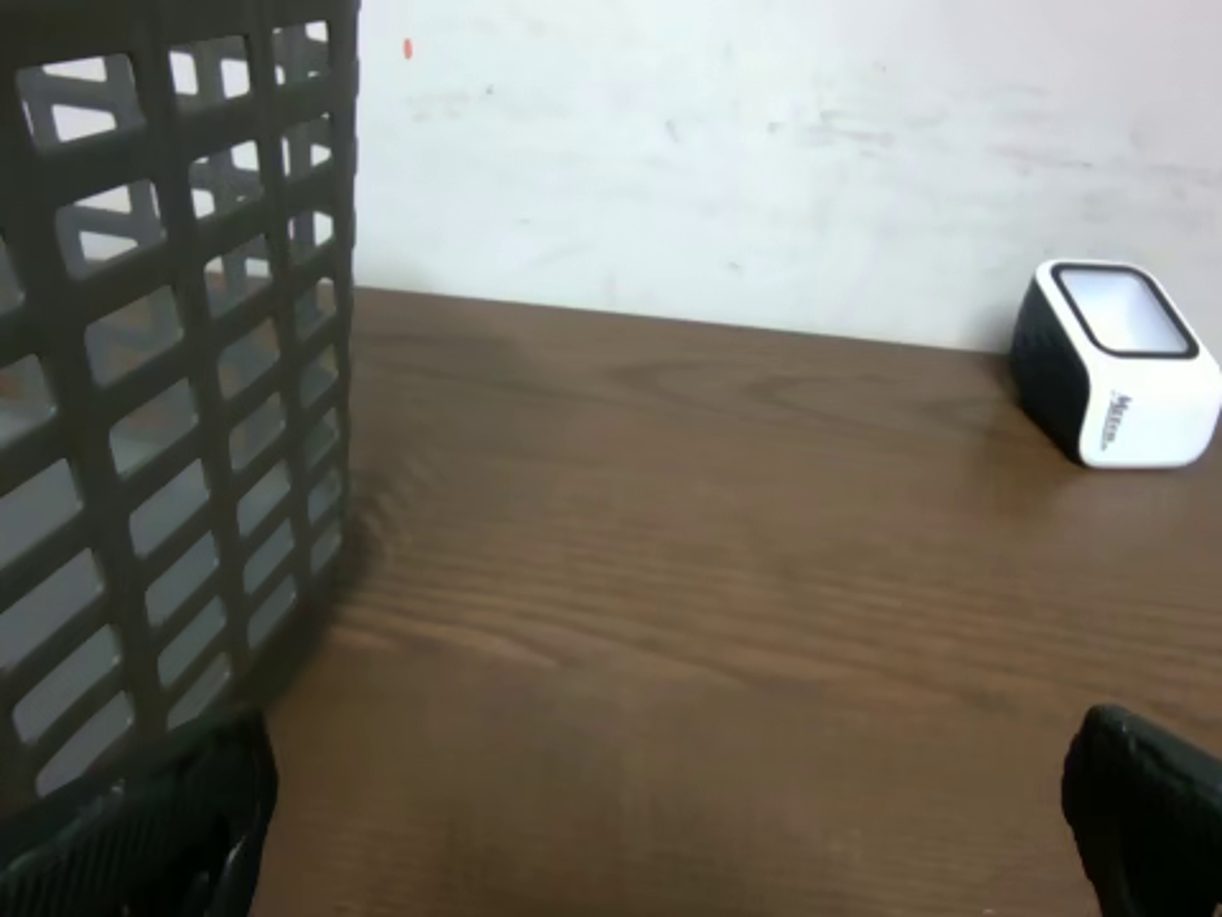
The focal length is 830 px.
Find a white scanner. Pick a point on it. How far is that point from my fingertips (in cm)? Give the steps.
Where the fingertips would meet: at (655, 753), depth ≈ 9.5 cm
White scanner: at (1121, 365), depth ≈ 45.7 cm
Ahead = object depth - fingertip depth = 45.7 - 9.5 = 36.2 cm
Right of the fingertips ≈ 25.6 cm
Down from the fingertips ≈ -8.7 cm
Total distance = √(ahead² + right² + down²) = √(36.2² + 25.6² + (-8.7)²) = 45.2 cm
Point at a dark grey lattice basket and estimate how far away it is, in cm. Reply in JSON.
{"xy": [98, 383], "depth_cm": 16.0}
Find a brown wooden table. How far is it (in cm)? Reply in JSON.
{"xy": [731, 587], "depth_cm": 36.7}
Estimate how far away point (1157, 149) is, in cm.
53.8
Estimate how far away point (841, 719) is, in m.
0.311
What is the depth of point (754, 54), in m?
0.518
